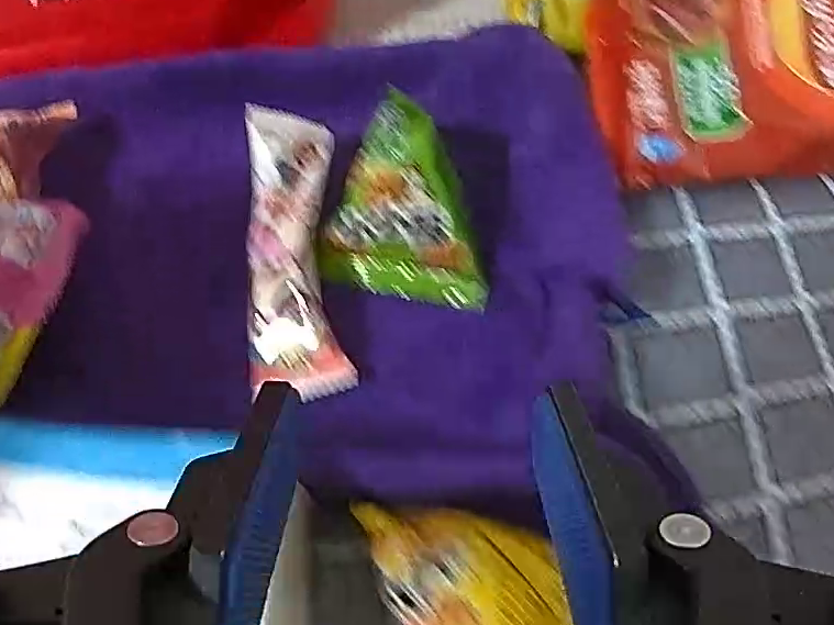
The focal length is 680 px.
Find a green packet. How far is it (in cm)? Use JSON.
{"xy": [399, 229], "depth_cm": 25.8}
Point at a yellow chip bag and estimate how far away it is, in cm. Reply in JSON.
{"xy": [478, 595], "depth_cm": 15.7}
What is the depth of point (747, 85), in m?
0.273
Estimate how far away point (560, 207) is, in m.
0.245
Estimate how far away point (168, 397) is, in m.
0.247
